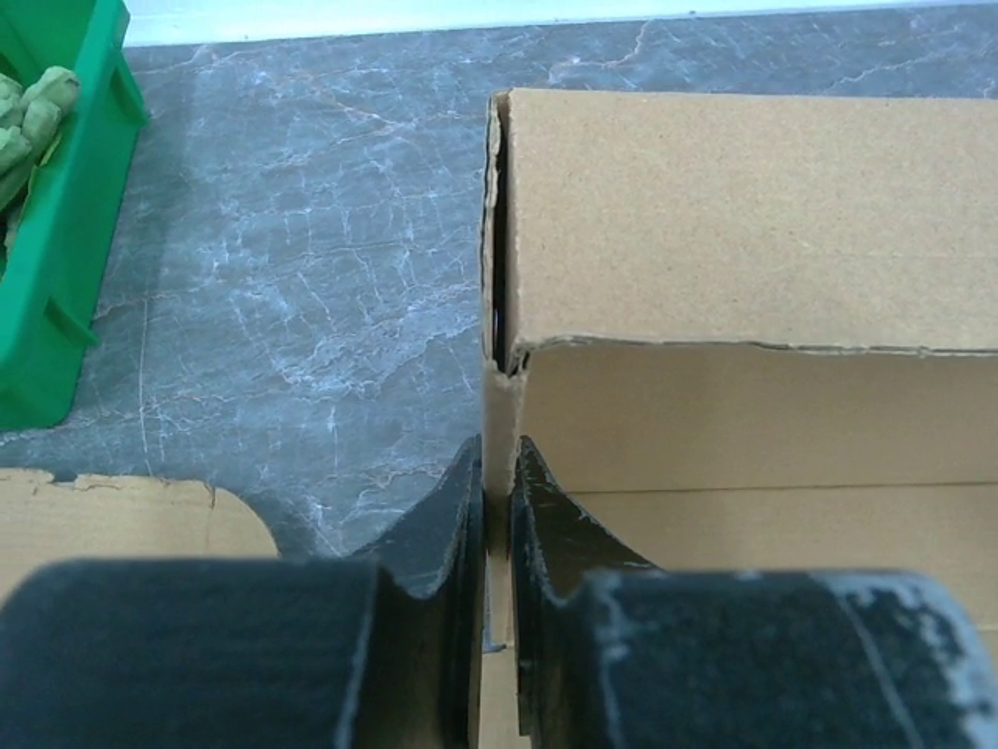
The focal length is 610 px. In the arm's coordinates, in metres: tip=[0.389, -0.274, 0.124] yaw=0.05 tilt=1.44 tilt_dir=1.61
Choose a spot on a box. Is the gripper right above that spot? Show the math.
Box: at (739, 295)
Where the gripper would land: (499, 455)
Gap right in the picture ≈ 0.031 m
Gap up in the picture ≈ -0.011 m, ignoring height (the point only appears above the landing spot because of the viewpoint)
Picture right, in the arm's axes = (cos(yaw), sin(yaw)) = (cos(0.05), sin(0.05)) = (0.999, 0.050)
Picture up, in the arm's axes = (-sin(yaw), cos(yaw)) = (-0.050, 0.999)
Move = gap right · picture right + gap up · picture up = 0.031 · (0.999, 0.050) + (-0.011) · (-0.050, 0.999) = (0.032, -0.009) m
New position = tip + move = (0.389, -0.274) + (0.032, -0.009) = (0.421, -0.283) m
Length of the move = √(0.032² + (-0.009)²) = 0.033 m
Lined up (within 0.02 m)? 0.033 ≥ 0.02, so no
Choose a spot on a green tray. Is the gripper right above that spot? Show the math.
Green tray: at (50, 284)
Where the gripper would land: (499, 455)
Gap right in the picture ≈ -0.175 m
Gap up in the picture ≈ 0.098 m
Picture right, in the arm's axes = (cos(yaw), sin(yaw)) = (cos(0.05), sin(0.05)) = (0.999, 0.050)
Picture up, in the arm's axes = (-sin(yaw), cos(yaw)) = (-0.050, 0.999)
Move = gap right · picture right + gap up · picture up = -0.175 · (0.999, 0.050) + 0.098 · (-0.050, 0.999) = (-0.180, 0.089) m
New position = tip + move = (0.389, -0.274) + (-0.180, 0.089) = (0.209, -0.185) m
Length of the move = √((-0.180)² + 0.089²) = 0.201 m
Lined up (within 0.02 m)? 0.201 ≥ 0.02, so no
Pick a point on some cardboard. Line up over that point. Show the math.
Cardboard: at (95, 515)
Where the gripper would land: (499, 455)
Gap right in the picture ≈ -0.144 m
Gap up in the picture ≈ 0.014 m, ignoring height (the point only appears below the landing spot because of the viewpoint)
Picture right, in the arm's axes = (cos(yaw), sin(yaw)) = (cos(0.05), sin(0.05)) = (0.999, 0.050)
Picture up, in the arm's axes = (-sin(yaw), cos(yaw)) = (-0.050, 0.999)
Move = gap right · picture right + gap up · picture up = -0.144 · (0.999, 0.050) + 0.014 · (-0.050, 0.999) = (-0.145, 0.007) m
New position = tip + move = (0.389, -0.274) + (-0.145, 0.007) = (0.244, -0.267) m
Length of the move = √((-0.145)² + 0.007²) = 0.145 m
Lined up to begin with (within 0.02 m)? 0.145 ≥ 0.02, so no
